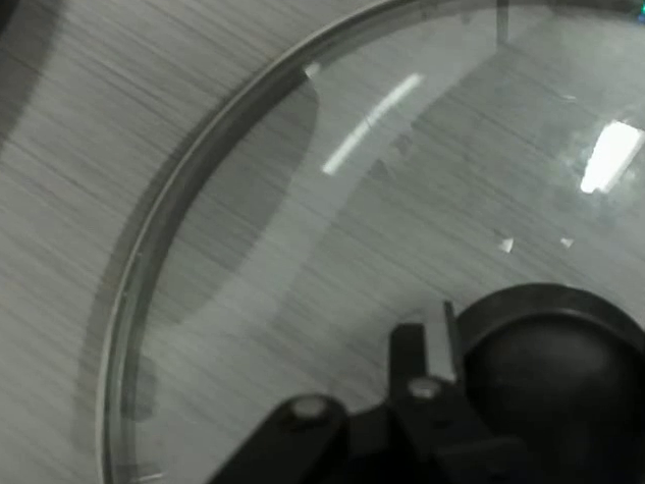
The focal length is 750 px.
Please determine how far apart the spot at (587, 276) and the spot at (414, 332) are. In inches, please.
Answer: 3.1
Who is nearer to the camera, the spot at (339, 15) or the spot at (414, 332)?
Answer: spot at (414, 332)
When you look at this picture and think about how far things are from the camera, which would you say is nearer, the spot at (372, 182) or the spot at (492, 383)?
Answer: spot at (492, 383)
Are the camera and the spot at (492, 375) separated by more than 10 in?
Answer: No
